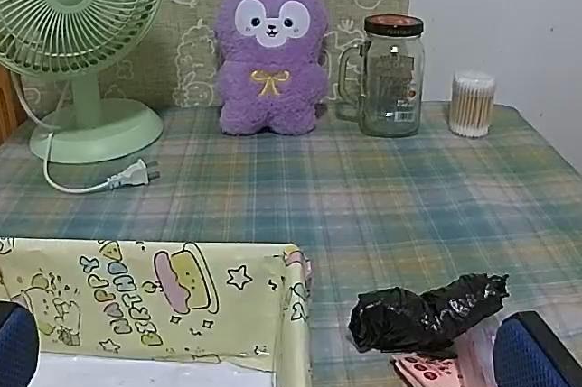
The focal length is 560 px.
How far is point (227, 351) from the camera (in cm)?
32.1
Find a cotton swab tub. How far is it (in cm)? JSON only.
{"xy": [473, 105], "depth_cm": 65.4}
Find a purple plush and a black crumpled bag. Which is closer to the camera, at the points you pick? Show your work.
Purple plush: pixel (270, 59), depth: about 65.5 cm
Black crumpled bag: pixel (424, 312), depth: about 33.1 cm
Depths: 33.1 < 65.5
Closer to the camera: black crumpled bag
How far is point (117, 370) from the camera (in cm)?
32.1
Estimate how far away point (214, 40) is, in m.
0.748
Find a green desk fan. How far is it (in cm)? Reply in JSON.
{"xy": [67, 23], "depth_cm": 52.5}
